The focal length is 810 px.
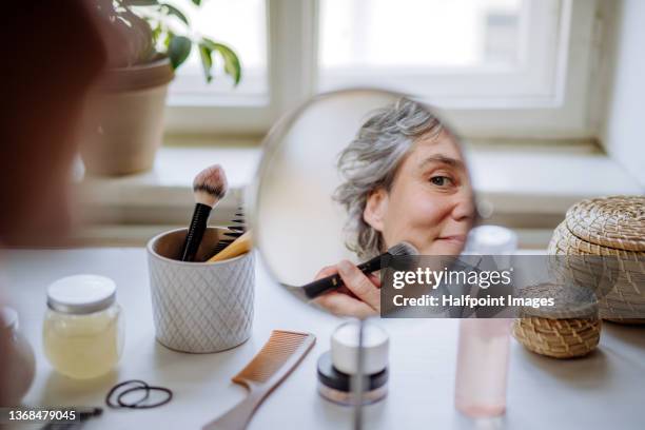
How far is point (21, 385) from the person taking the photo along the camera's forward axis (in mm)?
723

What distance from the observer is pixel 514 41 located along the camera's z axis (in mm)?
1305

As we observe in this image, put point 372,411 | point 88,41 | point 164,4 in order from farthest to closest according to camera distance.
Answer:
point 164,4 > point 372,411 > point 88,41

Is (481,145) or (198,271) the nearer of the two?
(198,271)

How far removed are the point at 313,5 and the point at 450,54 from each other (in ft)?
0.85

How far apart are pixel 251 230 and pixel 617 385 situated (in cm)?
39

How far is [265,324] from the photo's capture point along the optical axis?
870mm

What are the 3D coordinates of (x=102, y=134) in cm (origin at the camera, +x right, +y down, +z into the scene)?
(-30, -11, 112)

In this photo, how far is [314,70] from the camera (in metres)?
1.24

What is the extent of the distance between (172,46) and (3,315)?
459 millimetres

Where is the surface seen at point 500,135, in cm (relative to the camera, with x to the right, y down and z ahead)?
(28, -13, 127)

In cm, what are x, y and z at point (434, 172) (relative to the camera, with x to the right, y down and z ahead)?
(9, -4, 67)

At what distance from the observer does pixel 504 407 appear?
0.74 m

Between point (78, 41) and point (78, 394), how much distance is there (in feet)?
1.09

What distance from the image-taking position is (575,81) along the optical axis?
1.21 meters

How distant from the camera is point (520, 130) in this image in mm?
1262

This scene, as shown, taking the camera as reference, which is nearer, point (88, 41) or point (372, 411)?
point (88, 41)

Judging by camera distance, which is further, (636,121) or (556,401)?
(636,121)

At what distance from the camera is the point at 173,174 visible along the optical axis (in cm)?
117

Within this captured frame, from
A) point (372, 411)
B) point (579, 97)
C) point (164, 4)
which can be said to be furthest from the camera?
point (579, 97)

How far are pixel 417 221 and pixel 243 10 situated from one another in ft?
2.32

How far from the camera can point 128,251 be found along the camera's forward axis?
3.43 feet

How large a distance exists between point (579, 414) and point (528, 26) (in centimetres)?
73
